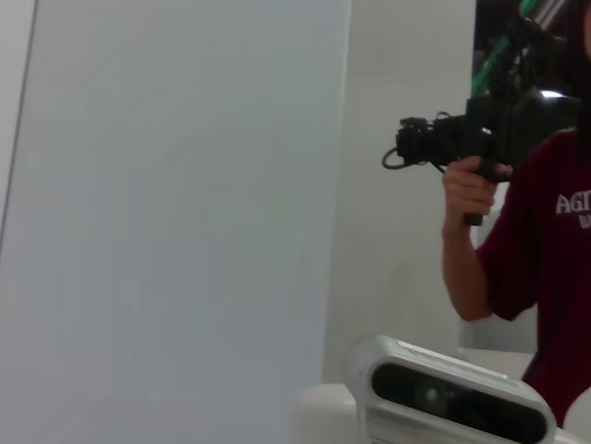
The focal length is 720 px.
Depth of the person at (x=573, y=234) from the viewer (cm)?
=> 107.5 cm
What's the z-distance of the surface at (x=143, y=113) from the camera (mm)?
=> 823 mm
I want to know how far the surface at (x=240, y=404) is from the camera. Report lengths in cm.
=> 79.1 cm
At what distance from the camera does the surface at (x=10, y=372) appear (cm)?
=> 78.6 cm
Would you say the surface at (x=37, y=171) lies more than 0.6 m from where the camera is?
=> yes
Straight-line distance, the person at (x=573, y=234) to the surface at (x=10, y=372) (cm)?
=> 79.0 cm
